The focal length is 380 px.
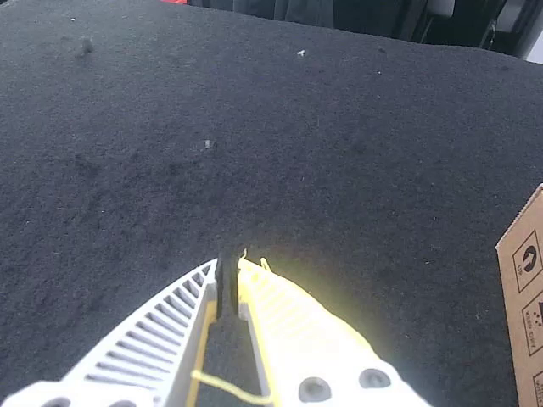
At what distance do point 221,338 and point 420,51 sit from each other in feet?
1.21

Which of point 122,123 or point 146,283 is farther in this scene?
point 122,123

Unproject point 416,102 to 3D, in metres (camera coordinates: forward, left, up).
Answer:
(0.362, -0.144, 0.090)

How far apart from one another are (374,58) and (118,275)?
329mm

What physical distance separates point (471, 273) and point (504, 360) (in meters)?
0.06

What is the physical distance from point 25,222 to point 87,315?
93 millimetres

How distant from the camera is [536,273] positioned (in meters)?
0.21

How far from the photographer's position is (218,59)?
1.320 ft

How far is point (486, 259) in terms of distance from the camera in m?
0.26

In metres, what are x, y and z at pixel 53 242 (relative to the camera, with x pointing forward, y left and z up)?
(0.259, 0.140, -0.029)

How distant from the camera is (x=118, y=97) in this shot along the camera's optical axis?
362mm

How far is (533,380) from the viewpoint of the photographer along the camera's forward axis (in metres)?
0.19

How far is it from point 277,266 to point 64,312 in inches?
5.09

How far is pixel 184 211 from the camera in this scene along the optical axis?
275 mm

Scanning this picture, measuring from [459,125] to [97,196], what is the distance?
0.31 meters

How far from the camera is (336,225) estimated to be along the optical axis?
26.7 centimetres

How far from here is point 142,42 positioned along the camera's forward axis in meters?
0.42

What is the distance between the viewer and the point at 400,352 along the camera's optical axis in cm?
21.5

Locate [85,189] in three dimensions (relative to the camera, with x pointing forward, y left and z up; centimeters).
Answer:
(28.8, 13.2, 0.7)

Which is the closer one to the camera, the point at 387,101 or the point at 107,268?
the point at 107,268

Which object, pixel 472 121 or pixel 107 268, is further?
pixel 472 121
